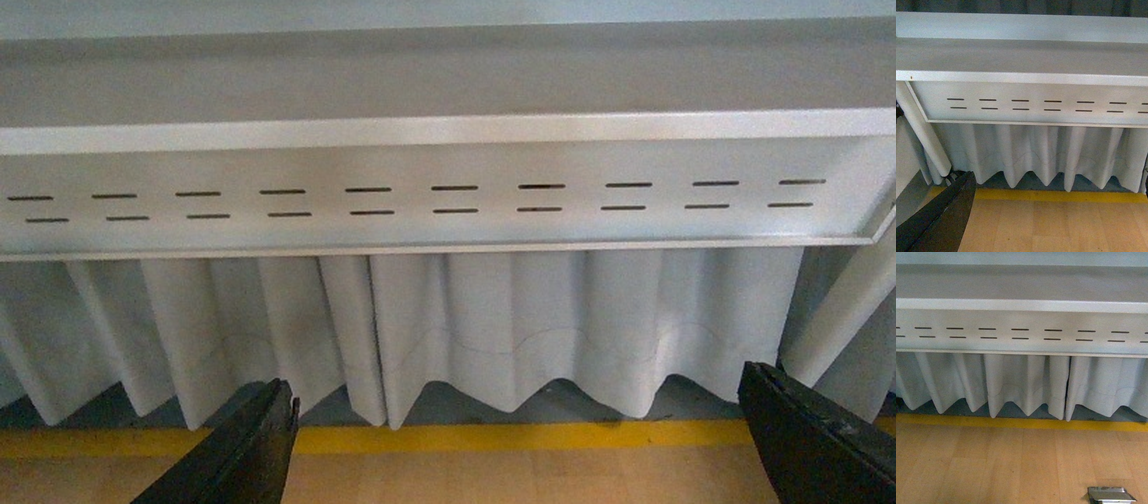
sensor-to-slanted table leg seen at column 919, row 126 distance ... 57cm
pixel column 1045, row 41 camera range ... 54cm
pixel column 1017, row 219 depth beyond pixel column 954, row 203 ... 64cm
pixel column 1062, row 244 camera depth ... 65cm
